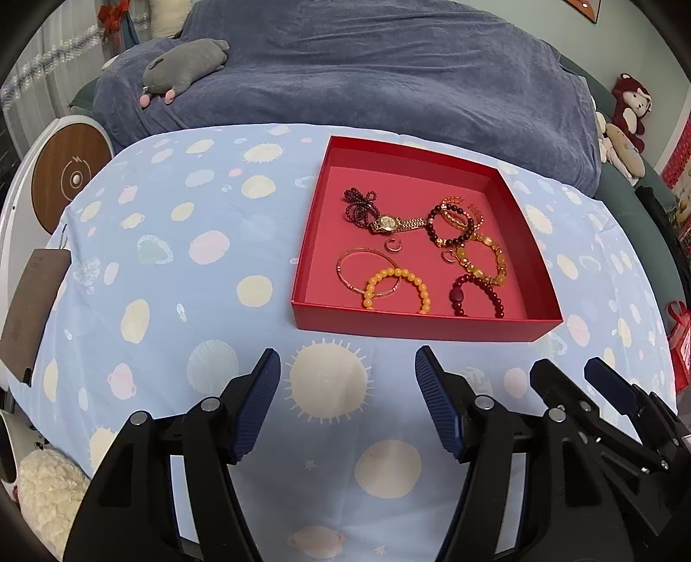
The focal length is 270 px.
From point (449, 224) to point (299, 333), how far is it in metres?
0.219

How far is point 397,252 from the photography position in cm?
27.2

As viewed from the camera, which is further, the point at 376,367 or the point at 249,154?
the point at 249,154

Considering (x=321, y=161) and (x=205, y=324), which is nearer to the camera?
(x=205, y=324)

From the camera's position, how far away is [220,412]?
67mm

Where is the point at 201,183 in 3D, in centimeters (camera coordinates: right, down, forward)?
(-20.4, -13.9, 31.7)

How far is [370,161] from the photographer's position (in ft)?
1.098

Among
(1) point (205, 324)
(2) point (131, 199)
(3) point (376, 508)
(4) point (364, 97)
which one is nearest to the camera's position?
(3) point (376, 508)

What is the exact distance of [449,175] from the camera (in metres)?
0.338

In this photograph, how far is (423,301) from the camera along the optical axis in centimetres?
23.8

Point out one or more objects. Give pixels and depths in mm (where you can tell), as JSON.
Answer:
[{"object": "blue blanket", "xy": [367, 74], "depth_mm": 784}, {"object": "gold watch", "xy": [391, 224], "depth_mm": 277}, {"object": "thin gold bangle", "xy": [362, 269]}, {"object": "orange bead bracelet", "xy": [396, 288]}, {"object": "red tray", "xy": [423, 325], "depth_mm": 194}, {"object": "amber bracelet", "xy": [484, 259]}]

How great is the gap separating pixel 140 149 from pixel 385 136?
505 millimetres

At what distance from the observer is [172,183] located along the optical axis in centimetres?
31.7

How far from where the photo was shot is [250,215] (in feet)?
0.940

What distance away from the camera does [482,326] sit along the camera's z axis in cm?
19.3

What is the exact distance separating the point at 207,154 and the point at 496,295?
460mm

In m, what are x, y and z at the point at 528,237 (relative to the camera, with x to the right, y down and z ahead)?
(0.208, -0.050, 0.250)

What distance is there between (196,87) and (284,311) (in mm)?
1039
